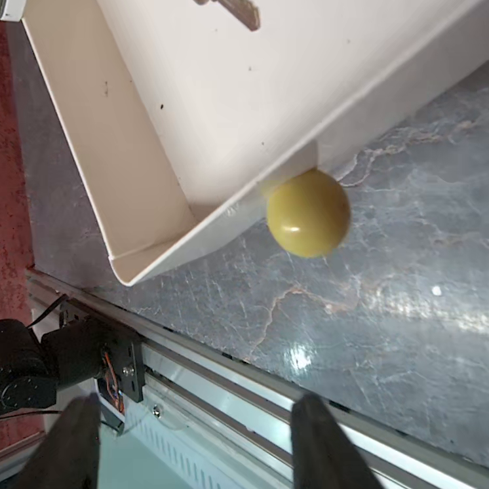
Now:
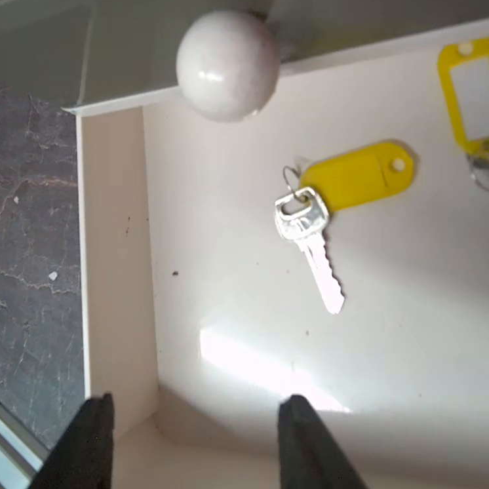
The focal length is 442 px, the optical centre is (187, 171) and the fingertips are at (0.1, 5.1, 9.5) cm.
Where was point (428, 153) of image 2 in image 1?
out of view
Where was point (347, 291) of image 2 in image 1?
[257, 5]
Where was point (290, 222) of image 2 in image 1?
out of view
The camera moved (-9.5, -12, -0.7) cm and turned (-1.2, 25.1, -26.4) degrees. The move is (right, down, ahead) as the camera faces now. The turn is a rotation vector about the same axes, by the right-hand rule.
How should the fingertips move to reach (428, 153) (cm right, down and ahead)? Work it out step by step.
Same point in image 1: out of view, so can't triangulate
Depth by eye ~ 18.7 cm
Right of the camera = (x - centre x) * depth / focal length = (428 - 187) * 18.7 / 442 = 10.2 cm
Down from the camera = (y - centre y) * depth / focal length = (153 - 171) * 18.7 / 442 = -0.8 cm
From the fingertips = (right, down, depth) - fingertips = (10.2, -0.8, 18.7) - (0.1, 5.1, 9.5) = (10.1, -5.9, 9.2) cm
Between the fingers? no
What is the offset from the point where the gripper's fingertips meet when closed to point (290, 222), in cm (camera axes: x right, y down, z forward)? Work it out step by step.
Same point in image 1: out of view, so can't triangulate
Depth by eye ~ 21.1 cm
Right of the camera = (x - centre x) * depth / focal length = (290 - 187) * 21.1 / 442 = 4.9 cm
Down from the camera = (y - centre y) * depth / focal length = (222 - 171) * 21.1 / 442 = 2.4 cm
From the fingertips = (right, down, depth) - fingertips = (4.9, 2.4, 21.1) - (0.1, 5.1, 9.5) = (4.8, -2.7, 11.6) cm
Between the fingers? no
